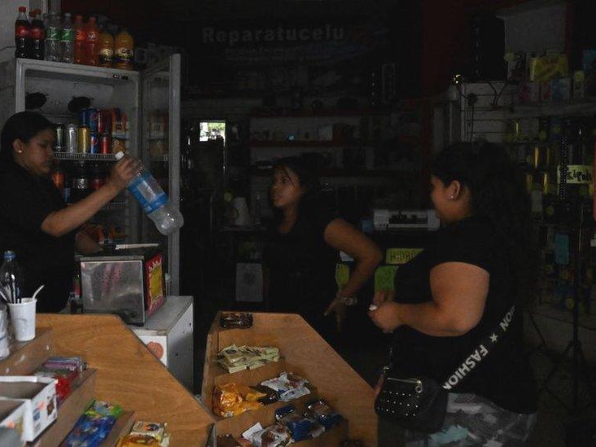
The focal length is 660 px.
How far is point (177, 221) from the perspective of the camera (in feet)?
14.1

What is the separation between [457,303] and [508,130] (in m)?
4.81

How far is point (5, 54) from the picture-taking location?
15.5ft

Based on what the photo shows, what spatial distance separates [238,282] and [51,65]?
3.13 meters

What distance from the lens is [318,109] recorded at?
30.2 ft

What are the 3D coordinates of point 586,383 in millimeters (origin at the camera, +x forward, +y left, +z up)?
(4919, -2133, -1186)

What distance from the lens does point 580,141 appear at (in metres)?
5.48

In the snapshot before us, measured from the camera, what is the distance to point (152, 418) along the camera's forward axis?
94.0 inches

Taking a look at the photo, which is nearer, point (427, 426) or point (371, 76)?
point (427, 426)

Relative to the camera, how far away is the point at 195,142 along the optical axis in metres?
9.65

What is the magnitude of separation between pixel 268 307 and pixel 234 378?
61 cm

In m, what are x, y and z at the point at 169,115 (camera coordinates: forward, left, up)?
(4.51, 0.88, 0.74)

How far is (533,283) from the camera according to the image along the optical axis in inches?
86.6

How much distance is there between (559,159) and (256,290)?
315cm

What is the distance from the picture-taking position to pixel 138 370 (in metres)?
2.35

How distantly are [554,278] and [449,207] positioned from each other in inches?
170

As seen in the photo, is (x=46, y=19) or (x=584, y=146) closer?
(x=46, y=19)

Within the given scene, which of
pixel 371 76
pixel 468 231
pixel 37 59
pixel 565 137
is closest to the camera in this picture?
pixel 468 231

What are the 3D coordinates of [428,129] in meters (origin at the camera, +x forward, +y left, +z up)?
(7.50, -1.48, 1.07)

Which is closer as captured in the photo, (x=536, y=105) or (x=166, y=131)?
(x=166, y=131)

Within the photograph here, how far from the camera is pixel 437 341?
7.13 ft

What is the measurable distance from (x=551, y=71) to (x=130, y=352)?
16.2 ft

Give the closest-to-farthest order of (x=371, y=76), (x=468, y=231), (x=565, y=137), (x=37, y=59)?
(x=468, y=231) → (x=37, y=59) → (x=565, y=137) → (x=371, y=76)
